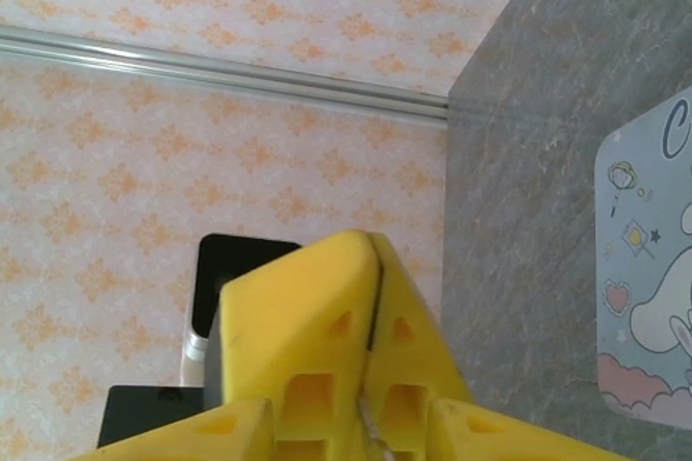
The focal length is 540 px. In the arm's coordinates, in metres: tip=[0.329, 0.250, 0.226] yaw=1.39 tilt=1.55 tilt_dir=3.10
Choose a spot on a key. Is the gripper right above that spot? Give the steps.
Key: at (388, 458)
Going straight down, the gripper lands at: (370, 425)
Offset right in the image ~ -0.006 m (measured in the arm's xy plane; from this camera angle, the point appears right of the landing spot)
Offset up in the image ~ -0.002 m
Image right, in the arm's axes = (cos(yaw), sin(yaw)) = (cos(1.39), sin(1.39)) = (0.180, 0.984)
Image up, in the arm's axes = (-sin(yaw), cos(yaw)) = (-0.984, 0.180)
Move = offset right * image right + offset up * image up = -0.006 * (0.180, 0.984) + (-0.002) * (-0.984, 0.180) = (0.001, -0.006) m
New position = tip + move = (0.329, 0.250) + (0.001, -0.006) = (0.330, 0.244) m
Distance to move = sqrt(0.001**2 + (-0.006)**2) = 0.006 m
Lined up (within 0.02 m)? 0.006 < 0.02, so yes
